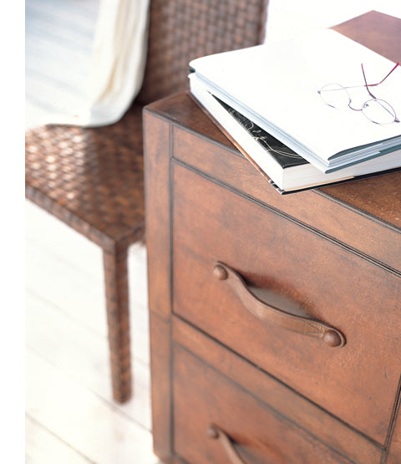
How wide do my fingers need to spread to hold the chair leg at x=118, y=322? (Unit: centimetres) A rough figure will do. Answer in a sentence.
To fit around the chair leg at x=118, y=322, the fingers should spread 4 cm.
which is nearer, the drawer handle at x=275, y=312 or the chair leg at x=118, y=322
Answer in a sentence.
Looking at the drawer handle at x=275, y=312 and the chair leg at x=118, y=322, what sits nearer the lens is the drawer handle.
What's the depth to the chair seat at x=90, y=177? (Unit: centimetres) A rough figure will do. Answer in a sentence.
Looking through the camera, the chair seat at x=90, y=177 is about 204 cm away.
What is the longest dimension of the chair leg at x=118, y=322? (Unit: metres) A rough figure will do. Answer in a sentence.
The span of the chair leg at x=118, y=322 along its longest direction is 0.33 m.
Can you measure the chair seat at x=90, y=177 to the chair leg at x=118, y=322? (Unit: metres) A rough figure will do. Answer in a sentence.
The vector from the chair seat at x=90, y=177 to the chair leg at x=118, y=322 has a length of 0.31 m.
